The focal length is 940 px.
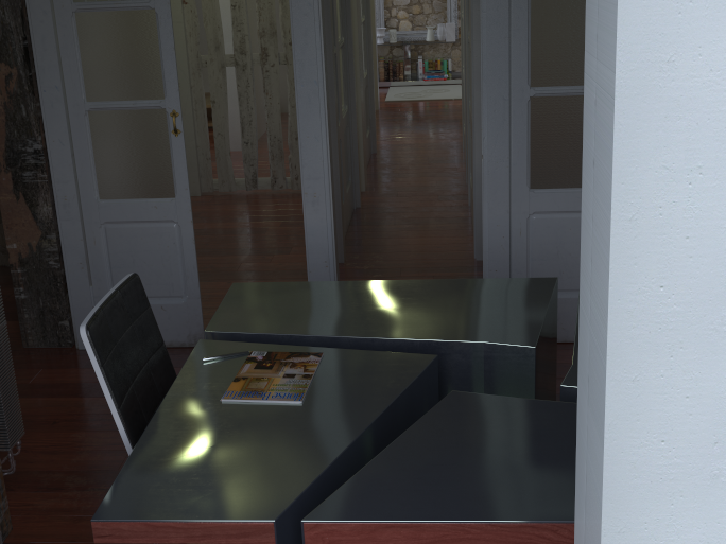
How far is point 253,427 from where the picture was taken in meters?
2.38

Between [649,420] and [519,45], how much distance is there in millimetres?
2884

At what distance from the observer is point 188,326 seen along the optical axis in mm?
4468

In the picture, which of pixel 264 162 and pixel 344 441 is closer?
pixel 344 441

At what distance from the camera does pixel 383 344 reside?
2874 millimetres

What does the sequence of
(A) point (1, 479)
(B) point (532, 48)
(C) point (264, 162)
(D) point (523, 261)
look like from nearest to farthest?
(A) point (1, 479)
(B) point (532, 48)
(D) point (523, 261)
(C) point (264, 162)

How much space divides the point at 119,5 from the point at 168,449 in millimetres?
2366

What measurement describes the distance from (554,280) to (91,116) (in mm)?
2206

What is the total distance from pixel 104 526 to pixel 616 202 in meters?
1.38

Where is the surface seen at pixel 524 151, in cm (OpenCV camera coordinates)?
(70, -53, 406)

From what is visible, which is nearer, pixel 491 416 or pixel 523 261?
pixel 491 416

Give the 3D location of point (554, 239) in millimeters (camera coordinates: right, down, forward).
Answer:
(857, -148, 4192)

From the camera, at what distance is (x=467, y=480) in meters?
2.11

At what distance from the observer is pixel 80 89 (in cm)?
412

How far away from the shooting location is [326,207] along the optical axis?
13.8 feet

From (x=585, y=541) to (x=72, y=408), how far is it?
3.13 metres

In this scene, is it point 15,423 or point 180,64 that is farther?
point 180,64

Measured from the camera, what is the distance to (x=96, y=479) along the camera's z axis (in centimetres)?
344

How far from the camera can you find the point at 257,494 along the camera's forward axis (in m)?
2.10

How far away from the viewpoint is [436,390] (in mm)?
2755

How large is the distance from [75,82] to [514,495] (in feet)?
9.57

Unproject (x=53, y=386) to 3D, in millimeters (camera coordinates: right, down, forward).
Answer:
(-1360, 502, 4178)

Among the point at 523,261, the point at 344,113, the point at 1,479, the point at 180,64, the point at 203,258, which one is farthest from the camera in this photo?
the point at 180,64
